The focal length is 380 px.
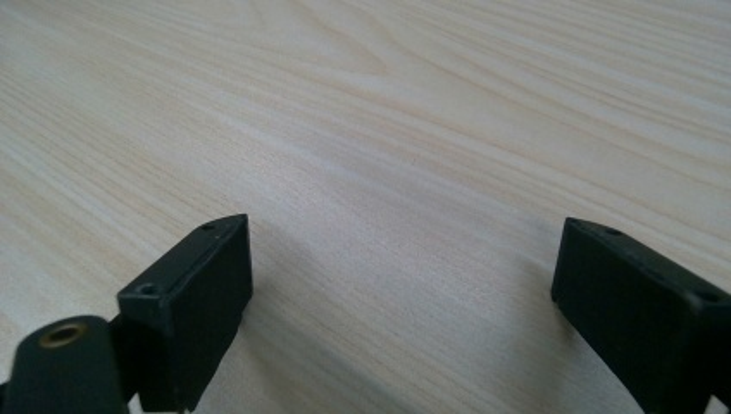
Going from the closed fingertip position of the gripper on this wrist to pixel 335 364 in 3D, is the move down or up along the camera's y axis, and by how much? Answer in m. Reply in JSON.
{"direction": "down", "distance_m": 0.034}

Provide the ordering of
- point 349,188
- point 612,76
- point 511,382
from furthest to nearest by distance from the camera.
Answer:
point 612,76
point 349,188
point 511,382

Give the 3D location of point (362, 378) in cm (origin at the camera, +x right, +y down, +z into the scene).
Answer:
(0.0, 4.3, 9.4)

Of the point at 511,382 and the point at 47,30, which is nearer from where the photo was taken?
the point at 511,382

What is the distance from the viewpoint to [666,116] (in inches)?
5.27

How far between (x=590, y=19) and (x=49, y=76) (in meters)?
0.220

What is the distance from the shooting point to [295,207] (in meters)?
0.117

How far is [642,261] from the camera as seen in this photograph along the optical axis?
0.065 metres

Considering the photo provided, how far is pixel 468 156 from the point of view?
4.96 inches

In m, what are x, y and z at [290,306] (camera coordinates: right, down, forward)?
(-0.020, 0.027, 0.103)

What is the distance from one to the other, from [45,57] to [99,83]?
0.096ft

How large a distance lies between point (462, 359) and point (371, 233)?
0.139ft

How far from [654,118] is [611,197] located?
0.135 feet

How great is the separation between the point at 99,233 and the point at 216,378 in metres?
0.059

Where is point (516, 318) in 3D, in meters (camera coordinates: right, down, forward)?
(0.041, 0.030, 0.101)

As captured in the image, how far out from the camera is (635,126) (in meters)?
0.132

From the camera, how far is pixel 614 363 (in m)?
0.070

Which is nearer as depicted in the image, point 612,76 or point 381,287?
point 381,287

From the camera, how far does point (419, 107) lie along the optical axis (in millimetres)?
136

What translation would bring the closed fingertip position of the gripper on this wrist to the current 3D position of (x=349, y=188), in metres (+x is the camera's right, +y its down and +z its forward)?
(-0.014, -0.012, 0.008)

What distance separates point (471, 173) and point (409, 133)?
25 mm

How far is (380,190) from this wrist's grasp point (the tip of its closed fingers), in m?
0.014

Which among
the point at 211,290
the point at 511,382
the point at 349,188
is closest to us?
the point at 211,290

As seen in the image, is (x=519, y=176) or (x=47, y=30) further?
(x=47, y=30)

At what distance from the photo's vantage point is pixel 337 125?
0.433 ft

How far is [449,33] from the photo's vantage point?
0.507ft

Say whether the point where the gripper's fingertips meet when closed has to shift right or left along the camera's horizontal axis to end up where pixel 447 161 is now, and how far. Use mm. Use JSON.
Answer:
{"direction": "right", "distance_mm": 19}
